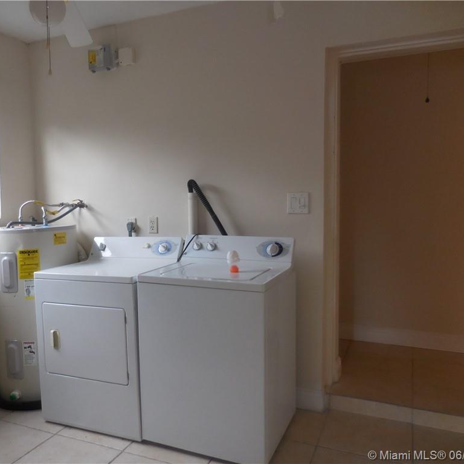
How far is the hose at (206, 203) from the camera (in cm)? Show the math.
Edges: (188, 180), (223, 235)
Physical span ≈ 42.5 cm
Span in pixels = sqrt((223 - 188)^2 + (235 - 180)^2) = 65 px
Focal length ≈ 450 px
Depth = focal length * physical span / span in pixels = 450 * 42.5 / 65 = 294.2 cm
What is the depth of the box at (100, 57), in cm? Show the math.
Edges: (87, 58), (116, 58)
Physical span ≈ 20.7 cm
Span in pixels = 116 - 87 = 29 px
Depth = focal length * physical span / span in pixels = 450 * 20.7 / 29 = 321.2 cm
